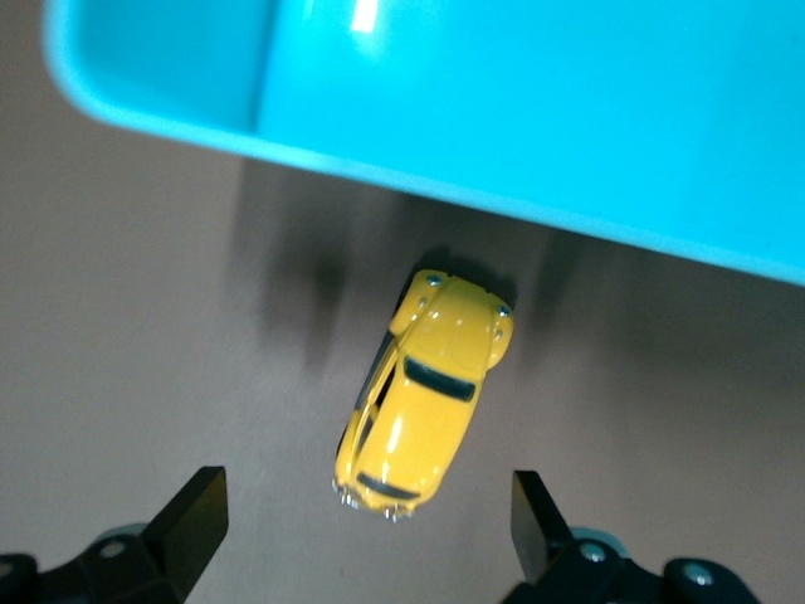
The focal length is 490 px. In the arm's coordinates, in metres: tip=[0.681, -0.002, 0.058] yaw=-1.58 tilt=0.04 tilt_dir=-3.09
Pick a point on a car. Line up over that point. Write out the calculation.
Car: pixel (424, 407)
Going straight down, the gripper lands at: (377, 445)
Error right in the image: about 0.019 m
Error up in the image: about 0.015 m
Image right, in the arm's axes = (cos(yaw), sin(yaw)) = (cos(-1.58), sin(-1.58)) = (-0.009, -1.000)
Image up, in the arm's axes = (-sin(yaw), cos(yaw)) = (1.000, -0.009)
Move = error right * image right + error up * image up = 0.019 * (-0.009, -1.000) + 0.015 * (1.000, -0.009) = (0.015, -0.019) m
Target = tip + move = (0.681, -0.002) + (0.015, -0.019) = (0.696, -0.021) m
Distance to move = sqrt(0.015^2 + (-0.019)^2) = 0.024 m
Lined up already (within 0.02 m)? 0.024 >= 0.02, so no
